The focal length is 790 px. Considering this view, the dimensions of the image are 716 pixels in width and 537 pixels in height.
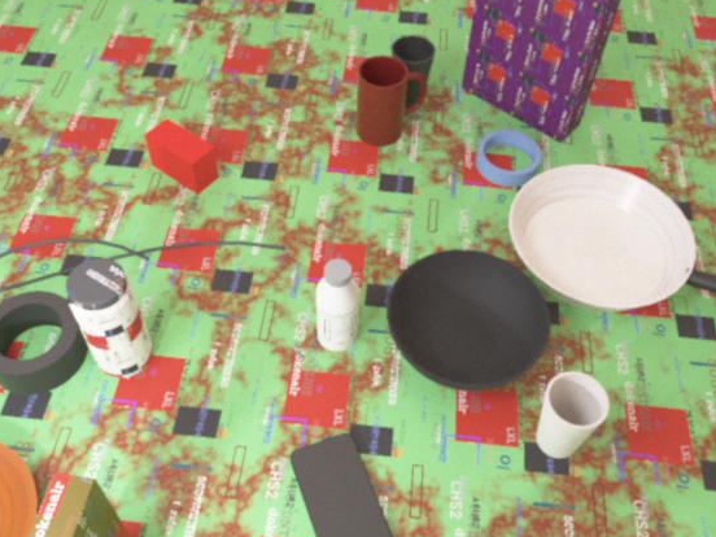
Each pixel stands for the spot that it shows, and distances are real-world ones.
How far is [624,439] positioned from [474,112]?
0.554 m

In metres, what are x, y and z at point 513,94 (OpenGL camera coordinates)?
(0.233, 0.263, -1.184)

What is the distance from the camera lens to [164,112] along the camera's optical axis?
1.201 m

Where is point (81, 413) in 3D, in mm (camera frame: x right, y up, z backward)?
(-313, -163, -901)

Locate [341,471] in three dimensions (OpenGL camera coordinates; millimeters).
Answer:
(-17, -219, -859)

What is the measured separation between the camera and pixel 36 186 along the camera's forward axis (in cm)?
110.4

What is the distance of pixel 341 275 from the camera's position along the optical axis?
86.2 centimetres

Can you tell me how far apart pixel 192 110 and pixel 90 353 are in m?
0.432

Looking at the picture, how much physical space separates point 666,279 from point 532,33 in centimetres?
38.2

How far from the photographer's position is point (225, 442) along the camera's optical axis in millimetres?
884

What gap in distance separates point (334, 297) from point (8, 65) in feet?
2.427

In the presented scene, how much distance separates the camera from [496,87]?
3.934ft

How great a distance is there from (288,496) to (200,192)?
17.91 inches

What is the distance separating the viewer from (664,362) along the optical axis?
37.78 inches

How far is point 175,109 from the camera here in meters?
1.205

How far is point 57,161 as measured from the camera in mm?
1133

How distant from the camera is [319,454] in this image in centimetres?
87.0

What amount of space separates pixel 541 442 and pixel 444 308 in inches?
8.12
